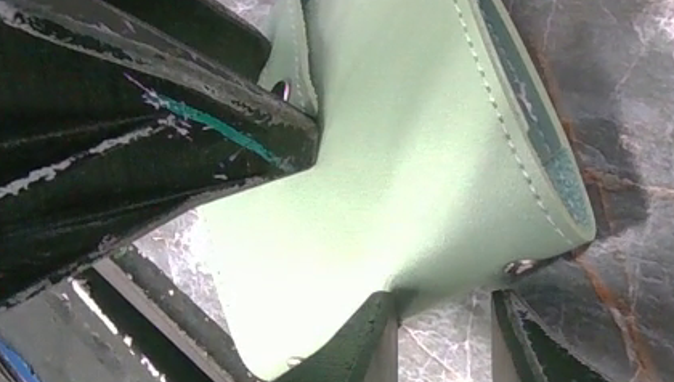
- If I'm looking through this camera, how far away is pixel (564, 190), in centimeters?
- 13.0 centimeters.
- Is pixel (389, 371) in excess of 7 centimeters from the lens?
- Yes.
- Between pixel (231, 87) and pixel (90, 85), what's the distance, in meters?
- 0.024 meters.
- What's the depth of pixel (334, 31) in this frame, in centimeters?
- 15.5 centimeters.
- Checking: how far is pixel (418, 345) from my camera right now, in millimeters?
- 168 millimeters.
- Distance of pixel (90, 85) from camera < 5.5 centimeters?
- No.
